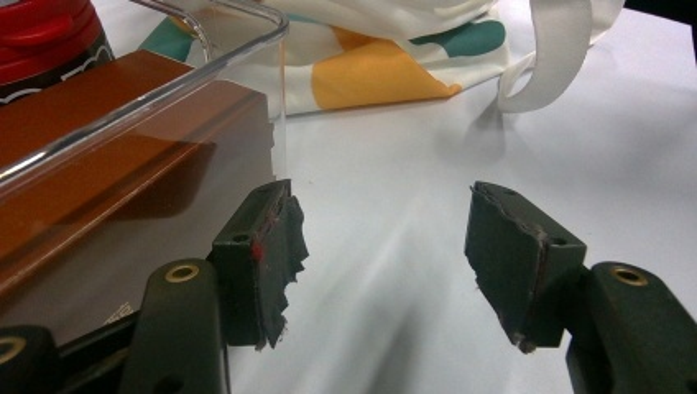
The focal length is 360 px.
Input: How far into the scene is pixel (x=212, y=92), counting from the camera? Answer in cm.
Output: 9.6
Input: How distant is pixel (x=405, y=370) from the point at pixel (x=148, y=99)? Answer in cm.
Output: 10.3
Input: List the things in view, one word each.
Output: gripper, container, fabric, strap, table
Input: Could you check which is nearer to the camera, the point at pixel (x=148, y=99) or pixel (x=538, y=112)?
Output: point at pixel (x=148, y=99)
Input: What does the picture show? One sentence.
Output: An open gripper with two dark, worn fingertips is over a white surface, with a clear plastic container on the left and a white fabric with orange and green patches behind.
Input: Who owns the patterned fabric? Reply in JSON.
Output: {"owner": null, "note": "can't tell from the photo"}
